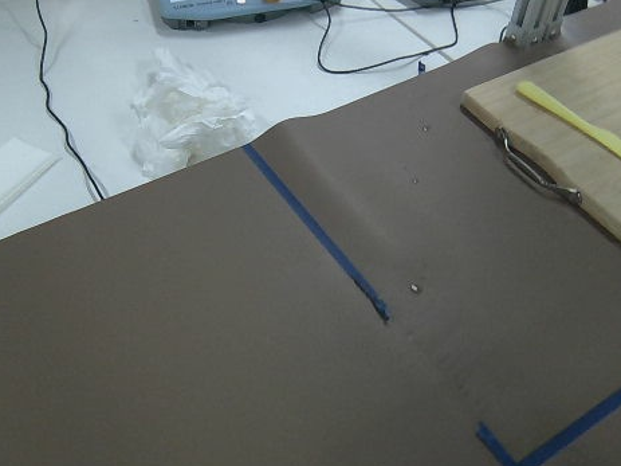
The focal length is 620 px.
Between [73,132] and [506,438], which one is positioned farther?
[73,132]

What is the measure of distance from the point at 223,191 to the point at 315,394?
0.232 metres

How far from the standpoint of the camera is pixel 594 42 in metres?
0.758

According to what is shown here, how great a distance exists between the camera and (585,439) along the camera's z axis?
0.448 metres

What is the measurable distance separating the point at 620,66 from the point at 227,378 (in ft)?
1.890

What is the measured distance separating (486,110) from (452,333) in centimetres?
27.6

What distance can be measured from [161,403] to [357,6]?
2.560ft

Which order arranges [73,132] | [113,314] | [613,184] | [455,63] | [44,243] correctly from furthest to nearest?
[73,132] → [455,63] → [613,184] → [44,243] → [113,314]

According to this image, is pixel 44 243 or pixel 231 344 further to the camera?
pixel 44 243

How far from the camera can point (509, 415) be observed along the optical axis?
459mm

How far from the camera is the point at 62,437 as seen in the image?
0.442 meters

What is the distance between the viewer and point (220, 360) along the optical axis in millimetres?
486

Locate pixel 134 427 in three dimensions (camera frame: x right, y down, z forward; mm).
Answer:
(-128, 142, 448)

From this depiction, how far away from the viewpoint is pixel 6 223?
711 millimetres

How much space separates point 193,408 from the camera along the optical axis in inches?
18.06

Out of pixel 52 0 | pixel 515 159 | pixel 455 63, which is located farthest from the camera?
pixel 52 0

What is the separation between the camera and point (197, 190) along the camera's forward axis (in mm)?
609

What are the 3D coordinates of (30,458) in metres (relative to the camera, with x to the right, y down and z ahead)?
(-0.197, 0.158, 0.431)

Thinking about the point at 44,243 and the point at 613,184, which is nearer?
the point at 44,243

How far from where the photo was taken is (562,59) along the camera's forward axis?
733mm

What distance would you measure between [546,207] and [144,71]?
59.4 centimetres

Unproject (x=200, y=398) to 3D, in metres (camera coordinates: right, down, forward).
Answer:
(-0.083, 0.124, 0.465)
